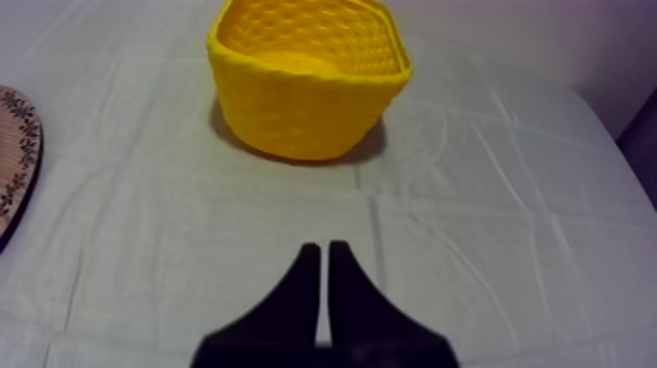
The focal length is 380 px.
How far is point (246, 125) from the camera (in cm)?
32.0
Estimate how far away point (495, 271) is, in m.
0.327
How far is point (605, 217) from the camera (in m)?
0.431
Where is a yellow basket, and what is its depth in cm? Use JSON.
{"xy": [309, 59], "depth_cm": 47.0}
